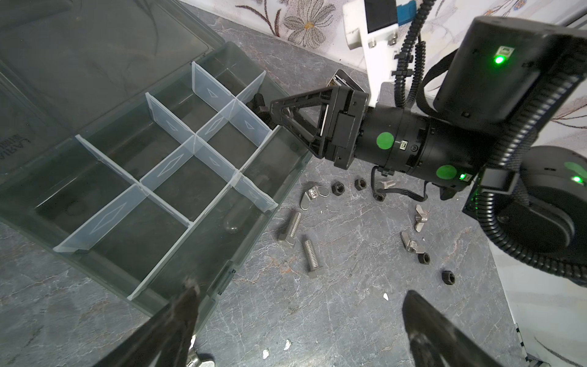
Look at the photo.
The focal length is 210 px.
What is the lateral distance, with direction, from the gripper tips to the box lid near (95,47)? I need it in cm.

left by 25.9 centimetres

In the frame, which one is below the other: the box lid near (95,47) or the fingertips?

the fingertips

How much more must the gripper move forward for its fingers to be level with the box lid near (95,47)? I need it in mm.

247 millimetres

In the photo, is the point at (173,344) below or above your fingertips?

below

